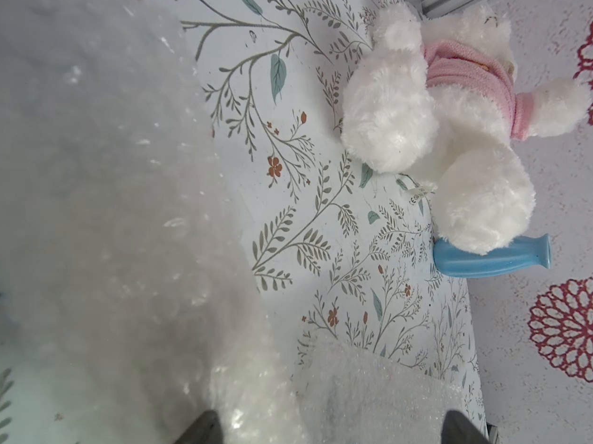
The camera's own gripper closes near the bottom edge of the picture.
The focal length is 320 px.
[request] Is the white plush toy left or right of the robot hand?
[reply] Right
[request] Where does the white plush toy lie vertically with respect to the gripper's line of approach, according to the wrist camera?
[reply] Up: 0.097 m
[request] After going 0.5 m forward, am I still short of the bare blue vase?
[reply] No
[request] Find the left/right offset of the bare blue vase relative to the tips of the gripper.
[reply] Right: 0.219 m
